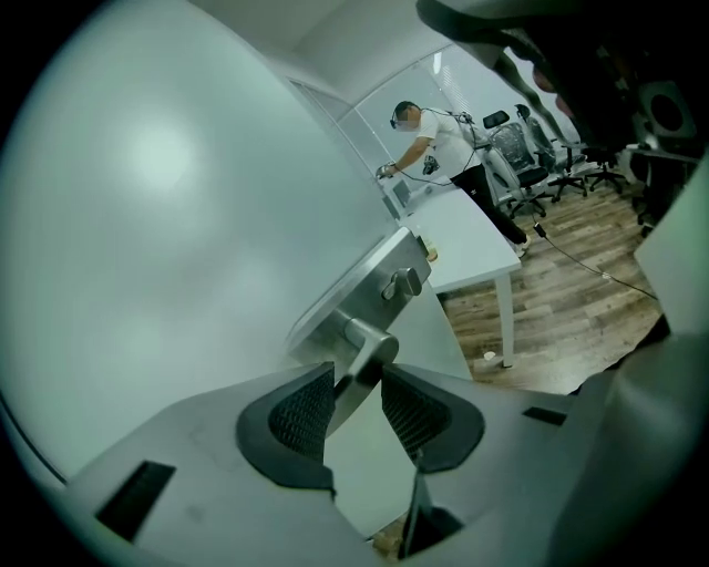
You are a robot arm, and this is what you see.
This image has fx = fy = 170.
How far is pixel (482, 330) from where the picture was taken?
Roughly 1038 millimeters.
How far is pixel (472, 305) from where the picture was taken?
Roughly 1250 millimeters.
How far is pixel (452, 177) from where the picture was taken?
Roughly 1210 millimeters.
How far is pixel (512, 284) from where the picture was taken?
Roughly 1069 millimeters.
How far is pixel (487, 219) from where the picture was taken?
Roughly 635 millimeters.
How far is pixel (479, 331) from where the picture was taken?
Roughly 1051 millimeters.
